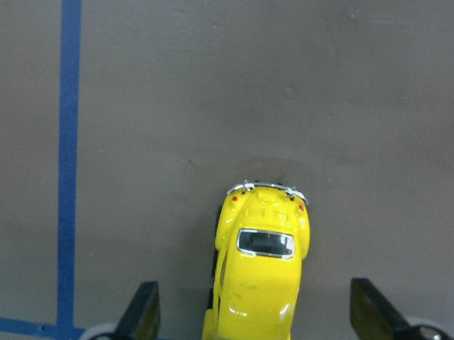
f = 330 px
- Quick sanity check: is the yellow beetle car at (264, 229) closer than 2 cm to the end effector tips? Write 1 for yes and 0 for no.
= 0
